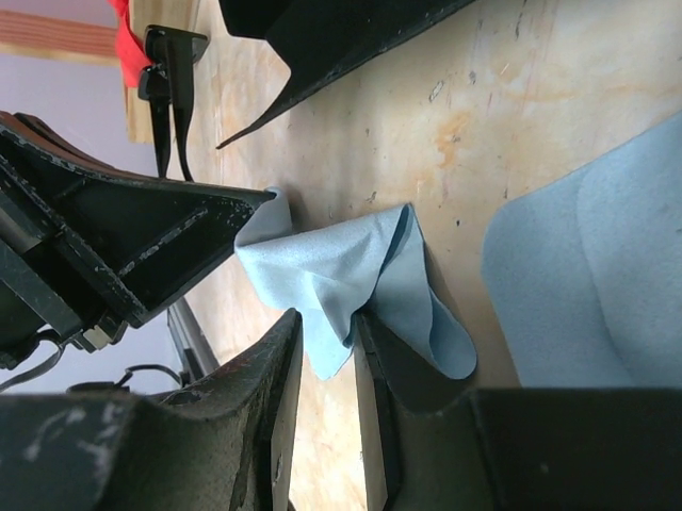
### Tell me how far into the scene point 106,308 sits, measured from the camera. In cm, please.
17.2 cm

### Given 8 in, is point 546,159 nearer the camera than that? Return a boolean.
true

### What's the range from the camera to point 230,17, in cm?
17.6 cm

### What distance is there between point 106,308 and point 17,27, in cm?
47.4 cm

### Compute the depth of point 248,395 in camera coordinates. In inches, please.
2.8 in

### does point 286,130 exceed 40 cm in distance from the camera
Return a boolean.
false

